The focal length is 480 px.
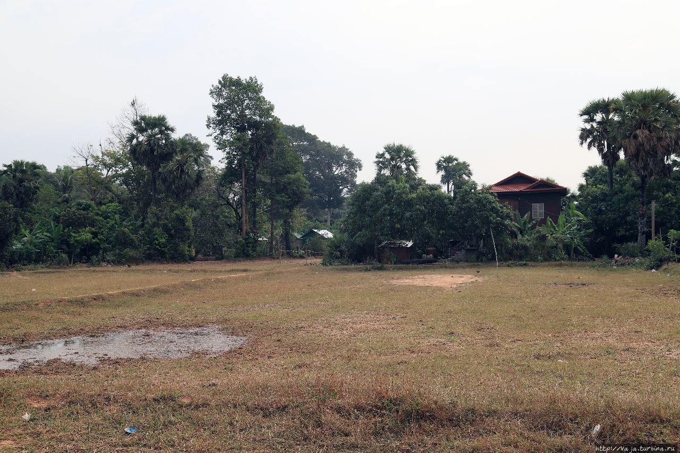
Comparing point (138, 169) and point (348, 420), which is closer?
point (348, 420)

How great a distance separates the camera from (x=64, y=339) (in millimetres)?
11867

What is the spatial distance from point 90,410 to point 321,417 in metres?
3.16

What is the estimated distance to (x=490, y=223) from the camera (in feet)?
110

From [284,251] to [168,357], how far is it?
38774 mm

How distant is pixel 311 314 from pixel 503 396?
889 cm

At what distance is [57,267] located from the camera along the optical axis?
3431cm

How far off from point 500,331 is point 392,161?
34.1m

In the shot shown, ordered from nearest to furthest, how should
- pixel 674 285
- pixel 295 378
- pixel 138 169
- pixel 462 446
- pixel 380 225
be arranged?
pixel 462 446
pixel 295 378
pixel 674 285
pixel 380 225
pixel 138 169

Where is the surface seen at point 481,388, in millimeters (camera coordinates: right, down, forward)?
(2005, 2294, 6816)

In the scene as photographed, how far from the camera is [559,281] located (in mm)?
22281

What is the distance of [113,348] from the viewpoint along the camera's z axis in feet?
35.9

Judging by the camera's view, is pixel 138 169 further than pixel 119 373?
Yes

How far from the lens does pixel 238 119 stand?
151 ft

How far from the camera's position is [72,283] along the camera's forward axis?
23766 mm

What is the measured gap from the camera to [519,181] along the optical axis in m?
43.0

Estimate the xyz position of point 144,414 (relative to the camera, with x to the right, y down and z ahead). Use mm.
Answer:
(-2557, 2457, 6289)

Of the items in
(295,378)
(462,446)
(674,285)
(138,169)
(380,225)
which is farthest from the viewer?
(138,169)

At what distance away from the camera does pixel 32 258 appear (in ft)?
115

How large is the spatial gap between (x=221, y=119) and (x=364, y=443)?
44.1m

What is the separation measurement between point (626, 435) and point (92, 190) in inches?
1834

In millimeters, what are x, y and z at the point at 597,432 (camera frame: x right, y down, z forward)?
(2838, 2268, 5297)
